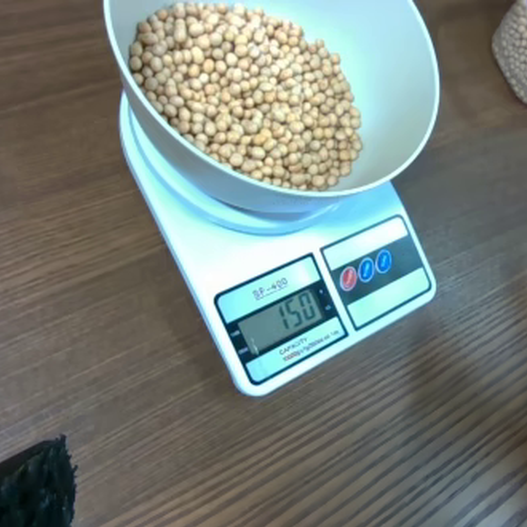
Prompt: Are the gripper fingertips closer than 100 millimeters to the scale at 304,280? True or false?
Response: false

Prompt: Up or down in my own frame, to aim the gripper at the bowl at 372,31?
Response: Shift up.

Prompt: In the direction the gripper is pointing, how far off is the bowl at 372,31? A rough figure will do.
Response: Looks like 0.27 meters.

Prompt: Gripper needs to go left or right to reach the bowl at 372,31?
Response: Right, judging by the image.

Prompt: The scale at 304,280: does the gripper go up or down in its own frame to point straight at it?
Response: The gripper should go down.

